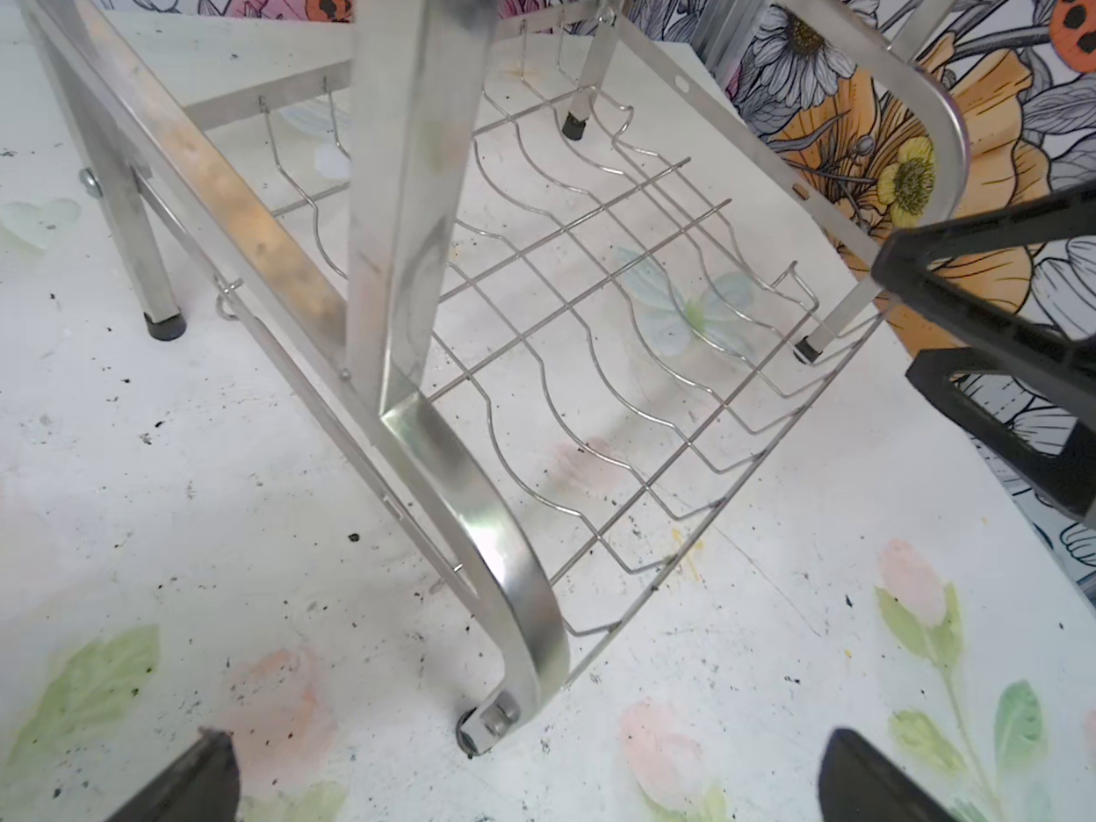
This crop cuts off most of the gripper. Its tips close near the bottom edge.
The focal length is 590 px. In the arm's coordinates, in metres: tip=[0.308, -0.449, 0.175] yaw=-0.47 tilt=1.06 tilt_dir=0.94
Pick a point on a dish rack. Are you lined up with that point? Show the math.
Dish rack: pixel (515, 317)
Going straight down, the gripper lands at: (413, 812)
Error right in the image ≈ 0.035 m
Error up in the image ≈ 0.233 m
Image right, in the arm's axes = (cos(yaw), sin(yaw)) = (cos(-0.47), sin(-0.47)) = (0.892, -0.453)
Image up, in the arm's axes = (-sin(yaw), cos(yaw)) = (0.453, 0.892)
Move = error right * image right + error up * image up = 0.035 * (0.892, -0.453) + 0.233 * (0.453, 0.892) = (0.137, 0.192) m
Goal = tip + move = (0.308, -0.449) + (0.137, 0.192) = (0.445, -0.257) m
Distance to move = sqrt(0.137^2 + 0.192^2) = 0.236 m
Lined up (within 0.02 m)? 0.236 >= 0.02, so no
